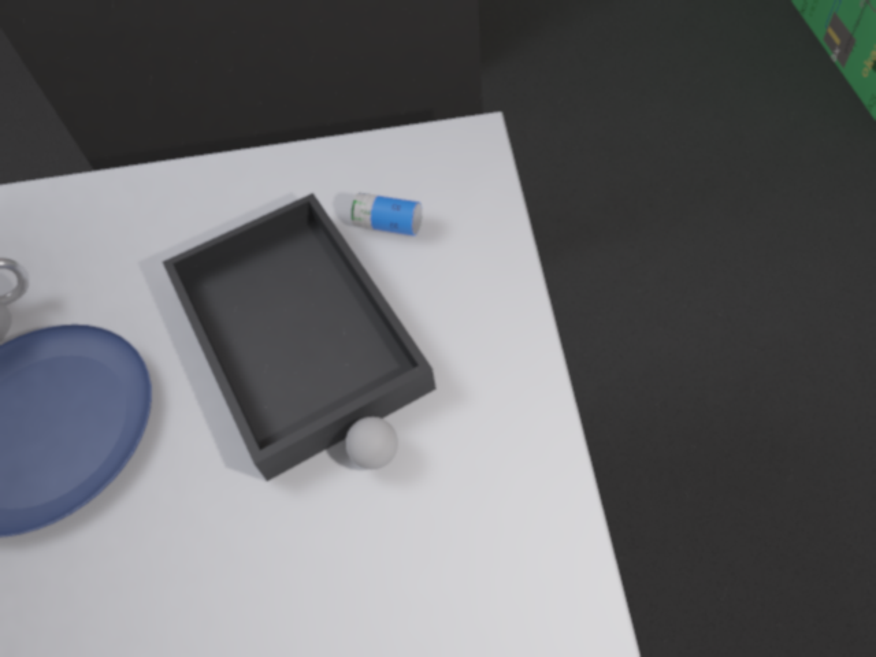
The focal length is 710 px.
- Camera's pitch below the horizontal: 56 degrees
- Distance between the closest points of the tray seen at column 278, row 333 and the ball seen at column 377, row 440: 0.005 meters
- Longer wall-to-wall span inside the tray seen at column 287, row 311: 0.217 meters
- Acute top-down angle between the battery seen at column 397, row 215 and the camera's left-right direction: 16 degrees
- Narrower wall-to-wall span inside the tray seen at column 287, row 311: 0.137 meters
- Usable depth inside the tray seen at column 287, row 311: 0.026 meters
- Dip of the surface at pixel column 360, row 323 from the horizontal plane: 0 degrees
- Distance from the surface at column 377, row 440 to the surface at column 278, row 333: 0.158 meters
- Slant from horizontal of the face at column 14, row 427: 0 degrees
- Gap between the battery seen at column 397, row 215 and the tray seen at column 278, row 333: 0.019 meters
